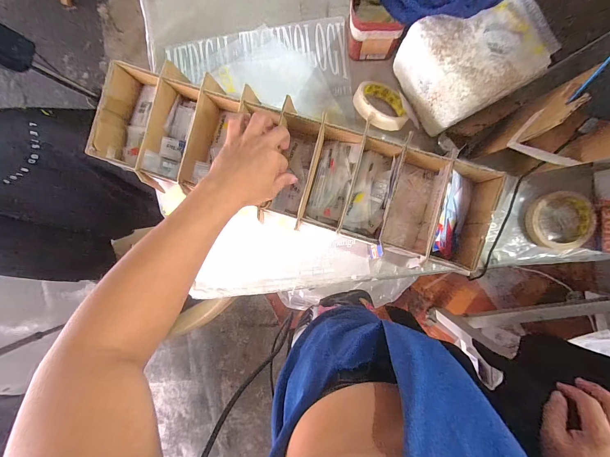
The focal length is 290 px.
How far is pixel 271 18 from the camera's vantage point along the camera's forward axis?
1.703 ft

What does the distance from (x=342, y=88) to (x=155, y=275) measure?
0.423 metres

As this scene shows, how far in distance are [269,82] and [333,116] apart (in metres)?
0.132

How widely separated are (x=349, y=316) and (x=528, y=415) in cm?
26.9

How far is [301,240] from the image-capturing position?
0.513 metres

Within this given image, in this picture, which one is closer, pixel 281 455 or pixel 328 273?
pixel 281 455

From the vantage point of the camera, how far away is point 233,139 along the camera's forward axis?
383mm

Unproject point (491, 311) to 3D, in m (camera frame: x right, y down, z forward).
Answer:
(0.787, 0.348, 1.214)

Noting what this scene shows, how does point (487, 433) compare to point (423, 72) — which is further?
point (423, 72)

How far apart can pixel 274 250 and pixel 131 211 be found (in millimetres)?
512

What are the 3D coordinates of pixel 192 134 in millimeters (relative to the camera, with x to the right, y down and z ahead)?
(-175, -146, 447)

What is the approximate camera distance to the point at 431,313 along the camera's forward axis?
123.1 cm

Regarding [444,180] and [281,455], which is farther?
[444,180]

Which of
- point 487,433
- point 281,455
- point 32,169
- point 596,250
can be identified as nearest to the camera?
point 487,433

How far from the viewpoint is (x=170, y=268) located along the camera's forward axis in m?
0.289

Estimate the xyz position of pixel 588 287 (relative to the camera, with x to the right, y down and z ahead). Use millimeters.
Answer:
(1164, 242, 1184)

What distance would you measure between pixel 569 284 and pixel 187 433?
1.871 meters

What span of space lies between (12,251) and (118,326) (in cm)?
70.7

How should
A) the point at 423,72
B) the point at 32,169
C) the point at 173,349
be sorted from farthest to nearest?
the point at 173,349 > the point at 32,169 > the point at 423,72

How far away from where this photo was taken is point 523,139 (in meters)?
0.355

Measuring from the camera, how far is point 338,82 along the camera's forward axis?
0.503 metres

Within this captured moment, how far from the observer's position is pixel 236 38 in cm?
51.4

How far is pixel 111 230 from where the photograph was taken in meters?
0.789
